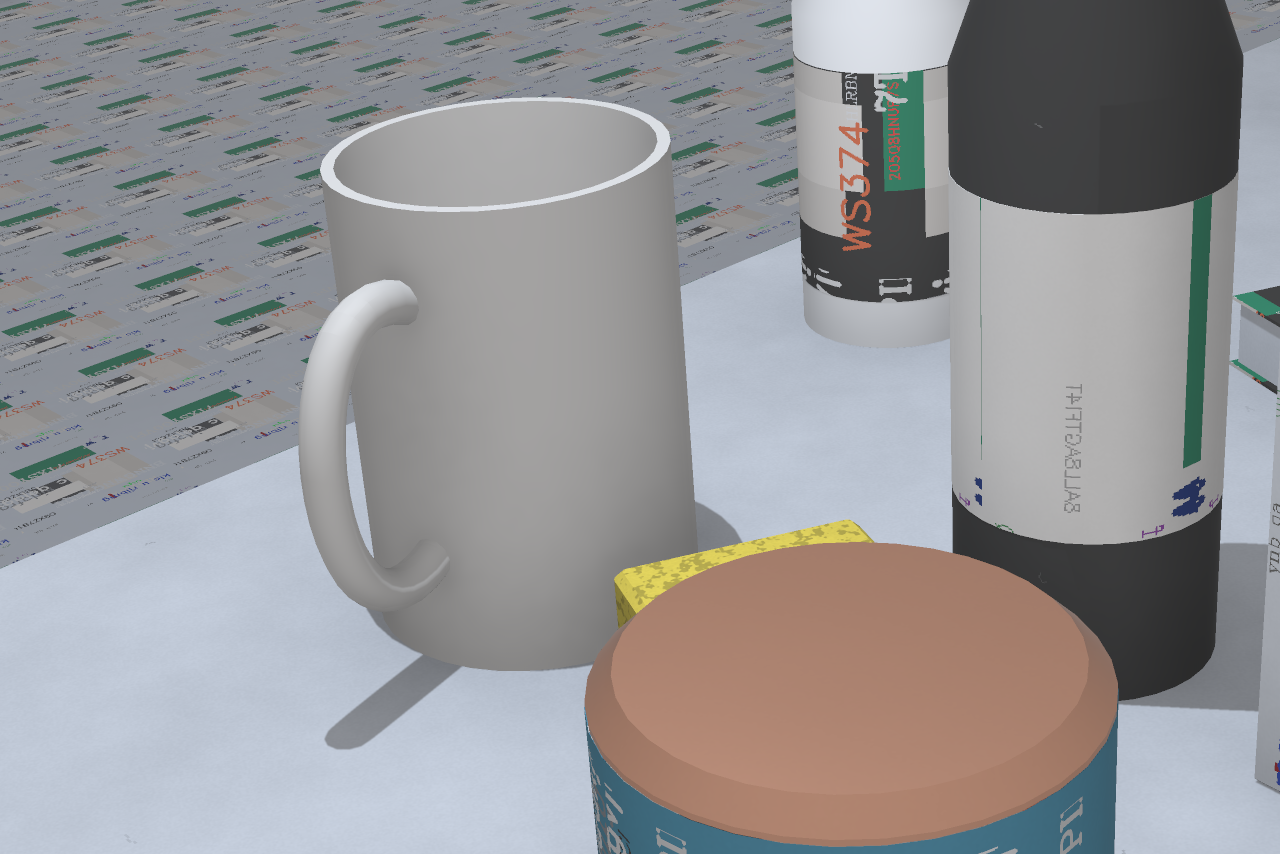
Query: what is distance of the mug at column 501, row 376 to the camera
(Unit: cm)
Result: 48.7
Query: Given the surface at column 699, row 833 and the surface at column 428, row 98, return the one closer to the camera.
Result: surface at column 699, row 833
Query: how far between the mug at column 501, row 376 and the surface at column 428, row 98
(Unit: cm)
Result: 300.3
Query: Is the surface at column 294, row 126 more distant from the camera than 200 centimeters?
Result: Yes
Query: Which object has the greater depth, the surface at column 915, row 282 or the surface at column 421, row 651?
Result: surface at column 915, row 282
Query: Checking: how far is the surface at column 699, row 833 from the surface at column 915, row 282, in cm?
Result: 39.8
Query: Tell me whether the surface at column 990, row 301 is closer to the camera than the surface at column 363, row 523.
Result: Yes
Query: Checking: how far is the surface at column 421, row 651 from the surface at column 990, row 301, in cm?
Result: 16.3
